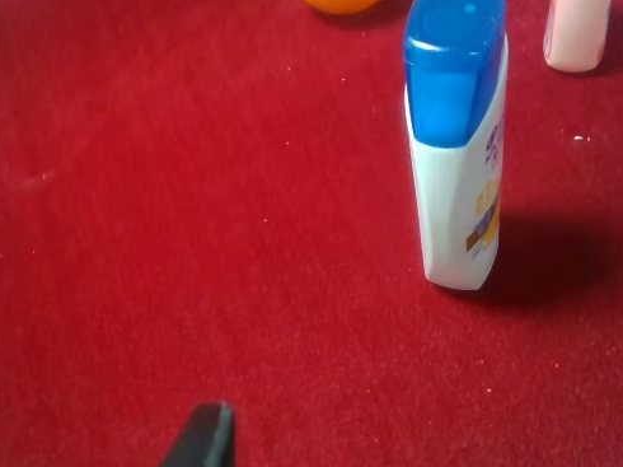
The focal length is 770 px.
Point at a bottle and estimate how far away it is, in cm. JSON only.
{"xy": [454, 43], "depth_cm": 24.6}
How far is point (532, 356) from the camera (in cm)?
33.8
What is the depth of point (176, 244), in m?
0.409
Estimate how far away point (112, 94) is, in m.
0.481
